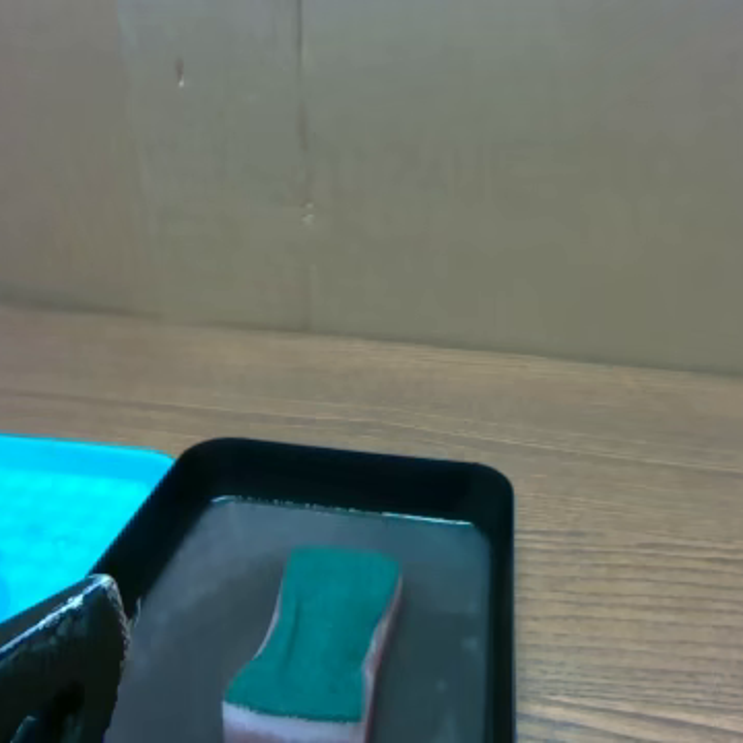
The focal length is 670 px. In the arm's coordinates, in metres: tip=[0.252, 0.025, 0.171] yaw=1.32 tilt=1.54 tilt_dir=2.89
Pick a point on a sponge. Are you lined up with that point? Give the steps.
Sponge: pixel (298, 698)
Spot straight below the gripper: below the picture
Gap right in the picture ≈ -0.045 m
Gap up in the picture ≈ 0.100 m
Picture right, in the arm's axes = (cos(yaw), sin(yaw)) = (cos(1.32), sin(1.32)) = (0.248, 0.969)
Picture up, in the arm's axes = (-sin(yaw), cos(yaw)) = (-0.969, 0.248)
Move = gap right × picture right + gap up × picture up = -0.045 × (0.248, 0.969) + 0.100 × (-0.969, 0.248) = (-0.108, -0.019) m
Target = tip + move = (0.252, 0.025) + (-0.108, -0.019) = (0.144, 0.006) m
Length of the move = √((-0.108)² + (-0.019)²) = 0.110 m
Lined up (within 0.02 m)? 0.110 ≥ 0.02, so no
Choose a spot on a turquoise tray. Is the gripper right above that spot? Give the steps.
Turquoise tray: pixel (5, 506)
Spot straight below the gripper: below the picture
Gap right in the picture ≈ -0.242 m
Gap up in the picture ≈ 0.234 m
Picture right, in the arm's axes = (cos(yaw), sin(yaw)) = (cos(1.32), sin(1.32)) = (0.248, 0.969)
Picture up, in the arm's axes = (-sin(yaw), cos(yaw)) = (-0.969, 0.248)
Move = gap right × picture right + gap up × picture up = -0.242 × (0.248, 0.969) + 0.234 × (-0.969, 0.248) = (-0.287, -0.176) m
Target = tip + move = (0.252, 0.025) + (-0.287, -0.176) = (-0.035, -0.151) m
Length of the move = √((-0.287)² + (-0.176)²) = 0.337 m
Lined up (within 0.02 m)? 0.337 ≥ 0.02, so no
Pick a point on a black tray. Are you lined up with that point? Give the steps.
Black tray: pixel (248, 475)
Spot straight below the gripper: below the picture
Gap right in the picture ≈ -0.107 m
Gap up in the picture ≈ 0.255 m
Picture right, in the arm's axes = (cos(yaw), sin(yaw)) = (cos(1.32), sin(1.32)) = (0.248, 0.969)
Picture up, in the arm's axes = (-sin(yaw), cos(yaw)) = (-0.969, 0.248)
Move = gap right × picture right + gap up × picture up = -0.107 × (0.248, 0.969) + 0.255 × (-0.969, 0.248) = (-0.274, -0.040) m
Target = tip + move = (0.252, 0.025) + (-0.274, -0.040) = (-0.022, -0.015) m
Length of the move = √((-0.274)² + (-0.040)²) = 0.277 m
Lined up (within 0.02 m)? 0.277 ≥ 0.02, so no
